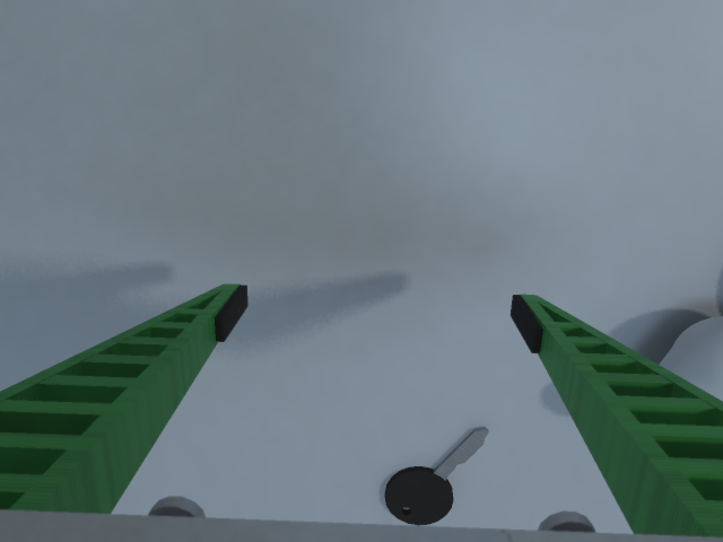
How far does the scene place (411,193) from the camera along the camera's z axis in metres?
0.172

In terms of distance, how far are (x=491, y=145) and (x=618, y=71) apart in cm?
4.2

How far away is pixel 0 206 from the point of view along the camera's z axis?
18.7 centimetres

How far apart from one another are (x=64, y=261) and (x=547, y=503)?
0.207 metres

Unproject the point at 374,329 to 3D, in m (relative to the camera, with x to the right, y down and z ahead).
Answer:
(0.005, 0.021, 0.191)

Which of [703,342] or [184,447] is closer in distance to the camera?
[703,342]

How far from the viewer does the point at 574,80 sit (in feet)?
0.513

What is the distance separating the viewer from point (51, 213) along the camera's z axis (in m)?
0.186

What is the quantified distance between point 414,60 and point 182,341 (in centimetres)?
10.7

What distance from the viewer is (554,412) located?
0.196 m

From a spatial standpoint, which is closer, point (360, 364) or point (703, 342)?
point (703, 342)

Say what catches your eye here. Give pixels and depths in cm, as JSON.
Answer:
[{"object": "key", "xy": [429, 484], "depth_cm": 20.9}]

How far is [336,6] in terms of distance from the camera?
0.155 metres

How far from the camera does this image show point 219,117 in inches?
6.67

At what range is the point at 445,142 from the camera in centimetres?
16.6

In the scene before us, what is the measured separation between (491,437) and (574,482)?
0.129ft

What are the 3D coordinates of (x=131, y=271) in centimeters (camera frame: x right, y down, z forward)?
(-8.2, 0.0, 19.1)
